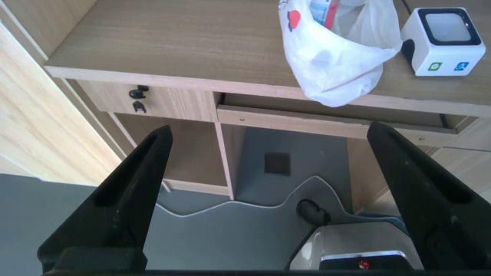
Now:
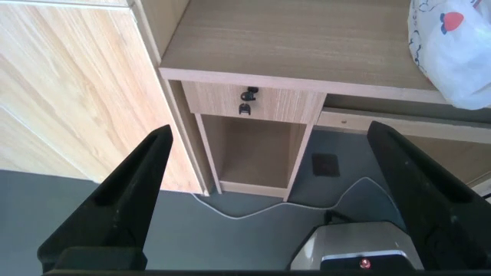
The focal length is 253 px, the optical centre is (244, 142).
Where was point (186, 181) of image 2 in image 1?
hidden
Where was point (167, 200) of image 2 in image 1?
hidden
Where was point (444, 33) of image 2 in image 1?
[290, 30]
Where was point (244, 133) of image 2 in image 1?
[193, 132]
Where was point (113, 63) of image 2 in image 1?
[0, 61]
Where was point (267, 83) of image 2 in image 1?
[149, 81]
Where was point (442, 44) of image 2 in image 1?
[290, 42]
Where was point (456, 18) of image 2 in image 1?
[296, 16]
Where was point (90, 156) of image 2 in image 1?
[25, 152]
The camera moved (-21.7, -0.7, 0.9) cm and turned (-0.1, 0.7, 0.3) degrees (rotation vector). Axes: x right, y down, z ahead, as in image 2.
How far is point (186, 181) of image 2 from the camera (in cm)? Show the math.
Match in image 1: hidden, so can't triangulate
Estimated depth: about 79.6 cm
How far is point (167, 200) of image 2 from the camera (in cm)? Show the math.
Match in image 1: hidden, so can't triangulate
Estimated depth: about 95.5 cm
